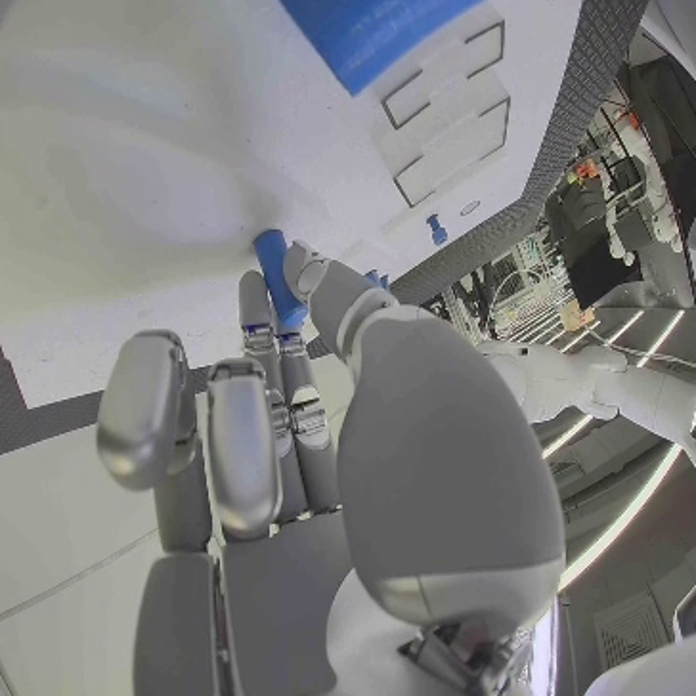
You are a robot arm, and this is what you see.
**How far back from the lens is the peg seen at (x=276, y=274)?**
Its depth is about 12.2 cm.

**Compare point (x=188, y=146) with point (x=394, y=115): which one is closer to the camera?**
It looks like point (x=188, y=146) is nearer.

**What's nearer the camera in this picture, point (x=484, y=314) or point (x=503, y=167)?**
Pretty sure it's point (x=503, y=167).

